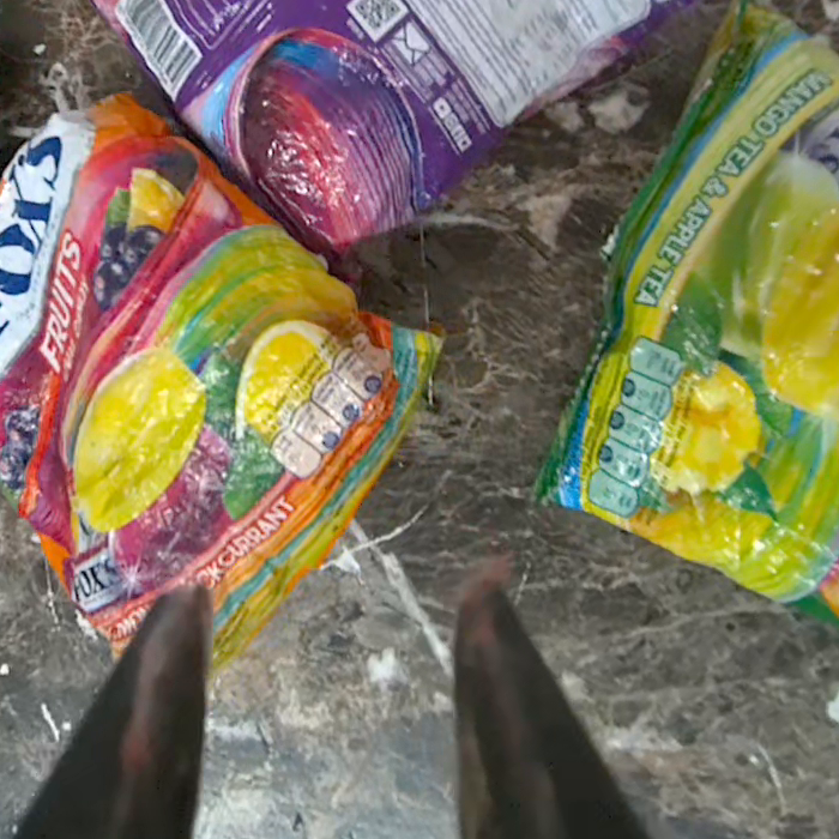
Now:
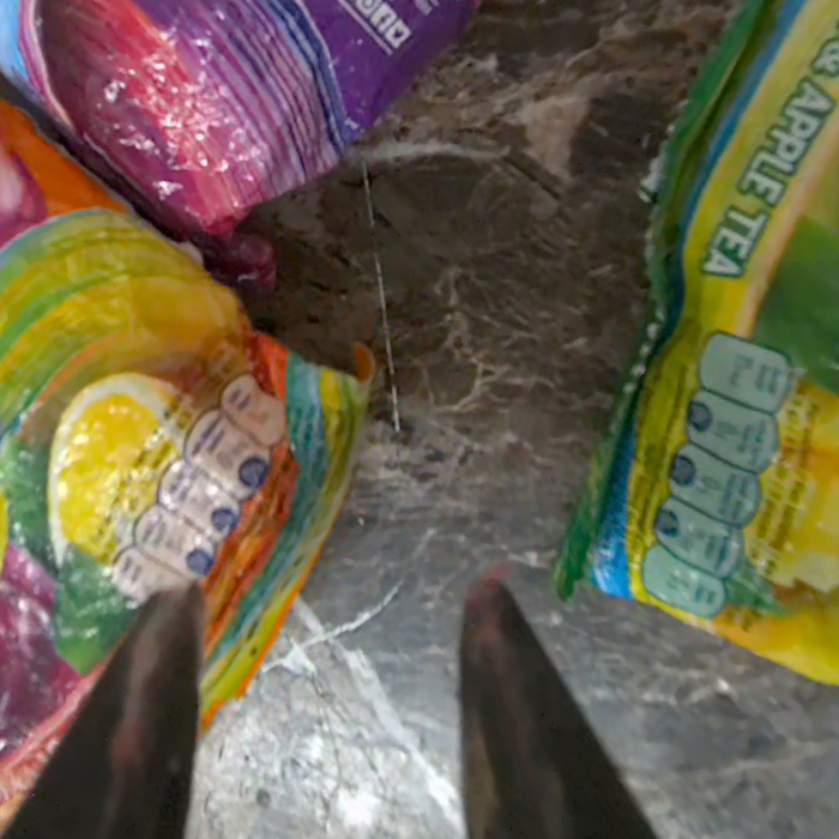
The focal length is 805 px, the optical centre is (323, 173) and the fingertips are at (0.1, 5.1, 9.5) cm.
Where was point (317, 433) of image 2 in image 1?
[412, 365]
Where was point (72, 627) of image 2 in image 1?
[238, 483]
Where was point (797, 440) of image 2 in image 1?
[683, 402]
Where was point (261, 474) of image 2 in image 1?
[377, 386]
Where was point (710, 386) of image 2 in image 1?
[635, 369]
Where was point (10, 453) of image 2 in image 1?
[214, 365]
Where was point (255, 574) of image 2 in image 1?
[358, 457]
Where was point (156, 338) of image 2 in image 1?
[315, 303]
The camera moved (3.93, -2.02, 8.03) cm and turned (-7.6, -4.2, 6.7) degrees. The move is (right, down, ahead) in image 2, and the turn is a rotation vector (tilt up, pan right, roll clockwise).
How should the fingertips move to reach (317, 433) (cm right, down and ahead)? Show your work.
In image 1: (412, 365)
Lens distortion: small
Corrected for the turn = (412, 365) rotated by (7.6, 4.2, -6.7) degrees = (485, 242)
Disparity in y = 242 − 433 = -191 px
Pixels from centre = 242 − 173 = 69 px
Depth = (focal length × move down − pixels from centre × move ahead) ÷ disparity = (805 × (-2.02) − 69 × 8.03) ÷ (-191) = (-1626.1 − 554.07) ÷ (-191) = -2180.17 ÷ (-191) = 11.4 cm
Right of the camera ≈ -0.1 cm
Down from the camera ≈ 3.4 cm
Offset = (right, down, depth) − fingertips = (-0.1, 3.4, 11.4) − (0.1, 5.1, 9.5) = (-0.2, -1.7, 1.9) cm
Between the fingers? no
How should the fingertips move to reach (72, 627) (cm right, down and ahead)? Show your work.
In image 1: (238, 483)
Lens distortion: small
Corrected for the turn = (238, 483) rotated by (7.6, 4.2, -6.7) degrees = (329, 369)
Disparity in y = 369 − 627 = -258 px
Pixels from centre = 369 − 173 = 196 px
Depth = (focal length × move down − pixels from centre × move ahead) ÷ disparity = (805 × (-2.02) − 196 × 8.03) ÷ (-258) = (-1626.1 − 1573.88) ÷ (-258) = -3199.98 ÷ (-258) = 12.4 cm
Right of the camera ≈ -3.9 cm
Down from the camera ≈ 6.5 cm
Offset = (right, down, depth) − fingertips = (-3.9, 6.5, 12.4) − (0.1, 5.1, 9.5) = (-4.0, 1.4, 2.9) cm
Between the fingers? no
